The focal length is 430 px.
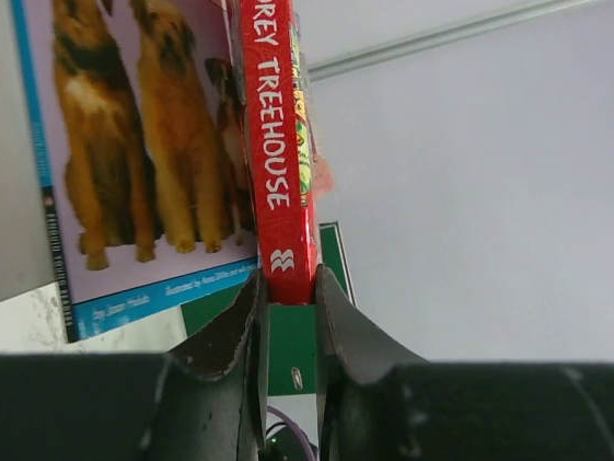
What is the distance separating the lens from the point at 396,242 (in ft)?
2.888

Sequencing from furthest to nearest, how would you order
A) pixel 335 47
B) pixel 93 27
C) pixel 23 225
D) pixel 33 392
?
pixel 335 47
pixel 93 27
pixel 23 225
pixel 33 392

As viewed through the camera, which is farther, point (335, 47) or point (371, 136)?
point (371, 136)

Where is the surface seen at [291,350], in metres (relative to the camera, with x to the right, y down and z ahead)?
(-0.027, 0.206, 0.741)

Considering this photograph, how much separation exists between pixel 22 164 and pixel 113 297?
53 millimetres

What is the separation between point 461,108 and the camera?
2.639ft

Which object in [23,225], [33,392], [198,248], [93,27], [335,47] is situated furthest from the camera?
[335,47]

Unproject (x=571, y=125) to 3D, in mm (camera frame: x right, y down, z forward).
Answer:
(471, -187, 761)

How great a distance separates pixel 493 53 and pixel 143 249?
31.37 inches

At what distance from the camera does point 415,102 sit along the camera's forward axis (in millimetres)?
824

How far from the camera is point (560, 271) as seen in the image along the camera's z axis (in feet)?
2.635

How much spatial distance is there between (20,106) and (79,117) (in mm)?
21

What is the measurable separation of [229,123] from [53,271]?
143mm

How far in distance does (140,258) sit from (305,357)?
610 millimetres

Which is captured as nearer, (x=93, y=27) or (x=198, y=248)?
(x=93, y=27)

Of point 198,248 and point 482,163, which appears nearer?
point 198,248

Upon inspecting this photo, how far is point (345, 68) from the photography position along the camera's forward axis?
83.6 cm

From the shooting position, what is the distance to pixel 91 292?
141 millimetres

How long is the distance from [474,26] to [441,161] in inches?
9.64

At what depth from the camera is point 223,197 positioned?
22.9 cm

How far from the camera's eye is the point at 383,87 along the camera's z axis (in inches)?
32.86

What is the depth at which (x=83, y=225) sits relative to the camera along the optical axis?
0.143 m

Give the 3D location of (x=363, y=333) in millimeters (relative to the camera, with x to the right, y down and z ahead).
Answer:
(11, 21, 87)
